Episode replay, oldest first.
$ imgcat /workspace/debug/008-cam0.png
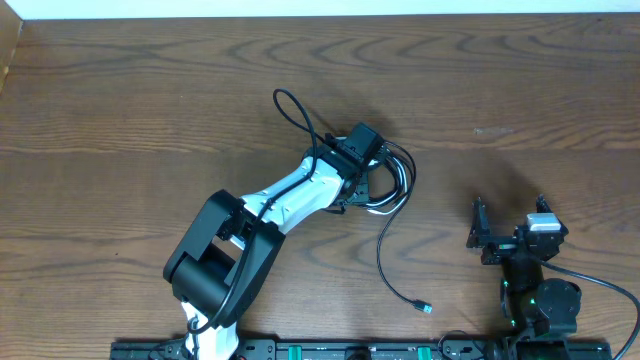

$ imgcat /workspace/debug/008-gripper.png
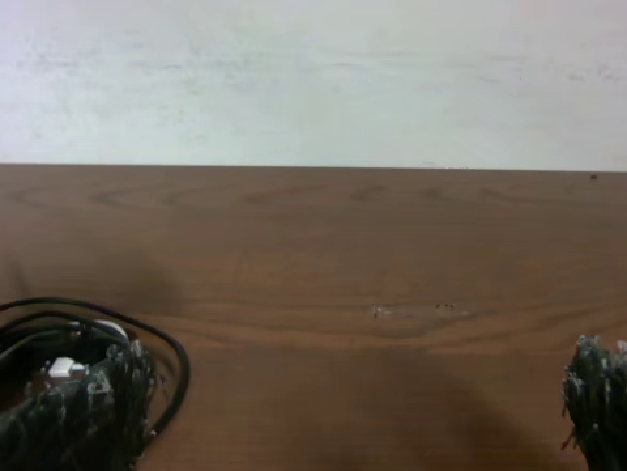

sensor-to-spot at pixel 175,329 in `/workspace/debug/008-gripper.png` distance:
0.350 meters
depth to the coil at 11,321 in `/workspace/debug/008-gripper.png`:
0.366 meters
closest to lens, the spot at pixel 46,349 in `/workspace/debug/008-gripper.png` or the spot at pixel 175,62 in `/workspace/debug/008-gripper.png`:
the spot at pixel 46,349 in `/workspace/debug/008-gripper.png`
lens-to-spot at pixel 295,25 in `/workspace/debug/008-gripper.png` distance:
0.526 meters
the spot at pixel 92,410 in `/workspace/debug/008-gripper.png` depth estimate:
0.080 meters
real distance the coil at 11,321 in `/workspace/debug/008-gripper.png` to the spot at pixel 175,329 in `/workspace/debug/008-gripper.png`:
0.139 meters
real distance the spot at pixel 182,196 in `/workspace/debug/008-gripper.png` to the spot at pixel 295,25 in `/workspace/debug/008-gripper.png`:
0.258 meters
